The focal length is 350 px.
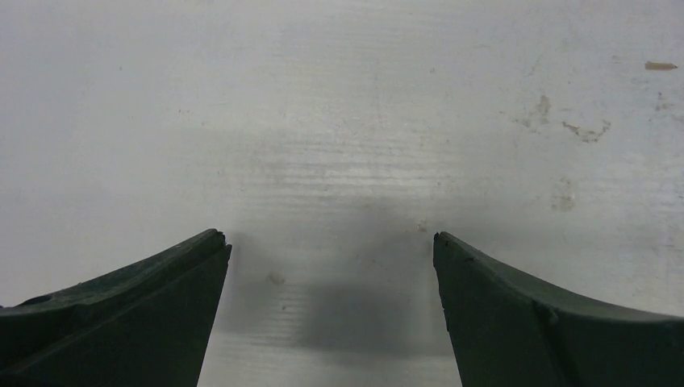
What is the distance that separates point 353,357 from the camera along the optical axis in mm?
159

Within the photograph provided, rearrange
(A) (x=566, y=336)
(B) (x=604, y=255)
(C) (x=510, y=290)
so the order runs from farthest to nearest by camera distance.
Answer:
(B) (x=604, y=255), (C) (x=510, y=290), (A) (x=566, y=336)

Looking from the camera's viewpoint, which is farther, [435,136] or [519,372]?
[435,136]

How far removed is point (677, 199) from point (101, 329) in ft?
0.690

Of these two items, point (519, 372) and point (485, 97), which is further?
point (485, 97)

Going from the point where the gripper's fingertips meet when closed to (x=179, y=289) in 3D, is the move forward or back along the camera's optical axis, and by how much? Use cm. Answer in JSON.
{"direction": "back", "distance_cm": 4.3}

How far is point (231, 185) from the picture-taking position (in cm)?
16.8

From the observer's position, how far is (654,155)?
149 mm

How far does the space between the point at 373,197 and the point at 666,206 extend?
0.126 metres

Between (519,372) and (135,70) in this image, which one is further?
(135,70)

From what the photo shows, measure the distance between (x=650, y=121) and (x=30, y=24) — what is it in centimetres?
30.6

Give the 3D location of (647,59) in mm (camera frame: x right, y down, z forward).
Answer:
(135, -61, 151)

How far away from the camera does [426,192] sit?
0.520 feet

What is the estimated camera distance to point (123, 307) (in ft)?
0.263

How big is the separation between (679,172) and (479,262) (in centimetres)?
11.7

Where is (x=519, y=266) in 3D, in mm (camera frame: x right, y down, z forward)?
(79, 30, 153)

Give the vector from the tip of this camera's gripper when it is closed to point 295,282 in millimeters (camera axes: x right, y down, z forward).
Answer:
(-16, 23, 14)

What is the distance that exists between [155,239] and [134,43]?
0.329ft

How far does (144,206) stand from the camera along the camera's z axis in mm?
172

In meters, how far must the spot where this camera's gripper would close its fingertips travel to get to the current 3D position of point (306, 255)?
0.020

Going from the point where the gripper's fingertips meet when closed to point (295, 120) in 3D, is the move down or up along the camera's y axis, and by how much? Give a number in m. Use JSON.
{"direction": "up", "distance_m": 0.054}

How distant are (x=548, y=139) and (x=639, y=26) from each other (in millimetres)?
63

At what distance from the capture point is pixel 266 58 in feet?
0.553

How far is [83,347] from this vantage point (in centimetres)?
6.8

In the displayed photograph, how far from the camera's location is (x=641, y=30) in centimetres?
15.2

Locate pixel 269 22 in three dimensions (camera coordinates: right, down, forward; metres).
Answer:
(-0.034, -0.086, 0.169)

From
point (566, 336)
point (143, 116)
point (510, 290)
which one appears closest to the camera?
point (566, 336)
